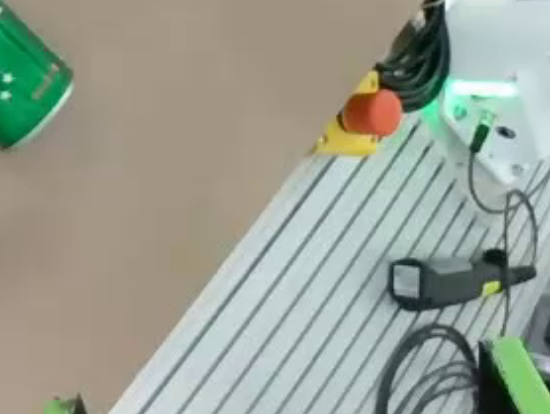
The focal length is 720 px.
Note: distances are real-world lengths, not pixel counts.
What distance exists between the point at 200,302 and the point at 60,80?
0.300 m

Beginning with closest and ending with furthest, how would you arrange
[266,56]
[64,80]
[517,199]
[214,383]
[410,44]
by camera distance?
[64,80] → [266,56] → [214,383] → [410,44] → [517,199]

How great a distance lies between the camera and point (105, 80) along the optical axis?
0.383 metres

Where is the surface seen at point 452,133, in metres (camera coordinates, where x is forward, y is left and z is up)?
(0.749, -0.190, 0.077)

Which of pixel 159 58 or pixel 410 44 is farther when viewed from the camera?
pixel 410 44

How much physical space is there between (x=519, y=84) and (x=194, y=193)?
0.401 meters

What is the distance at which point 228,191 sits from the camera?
1.443 ft

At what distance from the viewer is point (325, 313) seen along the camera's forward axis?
26.38 inches

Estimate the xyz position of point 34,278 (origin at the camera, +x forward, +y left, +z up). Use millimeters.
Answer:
(365, 127, -39)

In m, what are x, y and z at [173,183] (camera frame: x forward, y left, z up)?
(0.415, 0.059, 0.014)

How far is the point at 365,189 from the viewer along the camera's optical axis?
2.261ft

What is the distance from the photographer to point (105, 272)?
1.287ft

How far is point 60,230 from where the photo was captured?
373 millimetres

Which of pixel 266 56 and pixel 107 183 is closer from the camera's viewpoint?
pixel 107 183

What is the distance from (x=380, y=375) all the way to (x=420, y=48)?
33.4 centimetres

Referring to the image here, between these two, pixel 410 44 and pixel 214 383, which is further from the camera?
pixel 410 44

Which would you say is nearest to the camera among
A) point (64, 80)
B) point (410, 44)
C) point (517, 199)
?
point (64, 80)

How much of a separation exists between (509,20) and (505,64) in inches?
1.85

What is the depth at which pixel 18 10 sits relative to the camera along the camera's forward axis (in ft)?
1.137

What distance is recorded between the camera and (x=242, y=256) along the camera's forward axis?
0.605 meters

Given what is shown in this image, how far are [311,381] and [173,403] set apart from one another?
0.493 ft

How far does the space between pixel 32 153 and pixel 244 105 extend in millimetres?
141

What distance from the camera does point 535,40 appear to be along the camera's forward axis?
65.5cm
